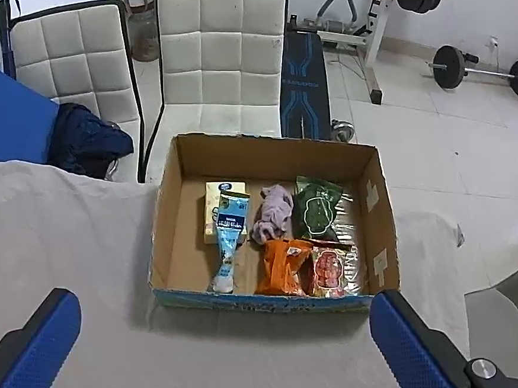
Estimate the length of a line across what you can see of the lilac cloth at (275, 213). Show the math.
Physical span ≈ 9.0 cm
Endpoints: (268, 240), (283, 187)
Span in pixels = √((283 − 268)² + (240 − 187)²) = 55 px
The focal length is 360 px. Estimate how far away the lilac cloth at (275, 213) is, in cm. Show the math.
Distance from the camera = focal length × physical span / span in pixels = 360 × 9.0 / 55 = 58.9 cm
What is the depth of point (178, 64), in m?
1.095
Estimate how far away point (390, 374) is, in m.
0.450
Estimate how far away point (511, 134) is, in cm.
175.7
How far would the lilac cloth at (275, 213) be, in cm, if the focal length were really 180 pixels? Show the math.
Distance from the camera = focal length × physical span / span in pixels = 180 × 9.0 / 55 = 29.5 cm
